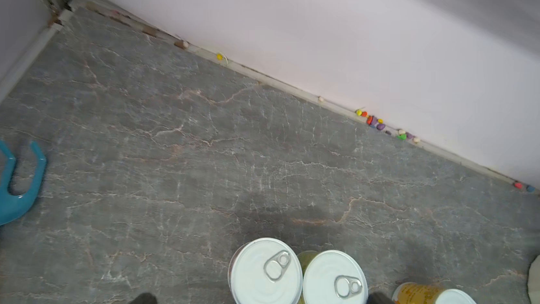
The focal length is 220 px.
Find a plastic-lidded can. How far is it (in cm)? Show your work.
Position in the image: (264, 274)
Edges: (231, 293), (300, 267)
Size in pixels = √((300 − 231)² + (293 − 267)²) = 74 px
Real size ≈ 7.5 cm
Distance from the camera = focal length × real size / size in pixels = 220 × 7.5 / 74 = 22.3 cm
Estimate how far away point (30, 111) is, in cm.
28.2
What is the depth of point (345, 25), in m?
0.29
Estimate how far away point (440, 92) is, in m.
0.33
